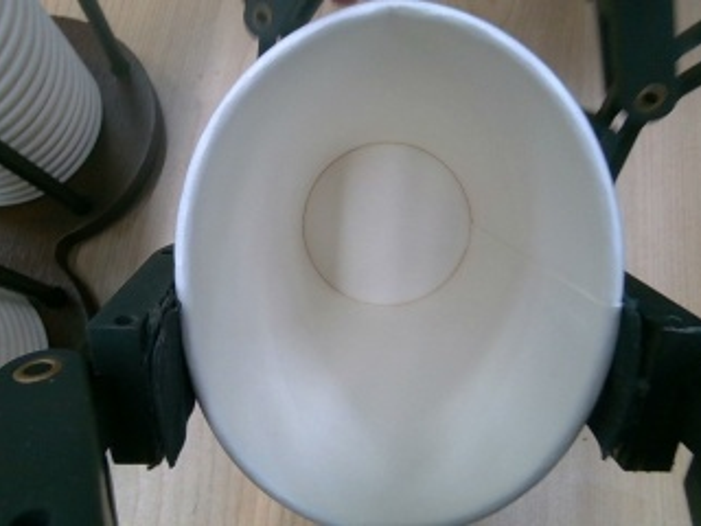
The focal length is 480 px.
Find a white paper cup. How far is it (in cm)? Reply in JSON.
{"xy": [395, 264], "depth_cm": 11.4}
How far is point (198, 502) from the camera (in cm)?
17.3
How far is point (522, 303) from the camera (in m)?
0.086
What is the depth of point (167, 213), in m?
0.201
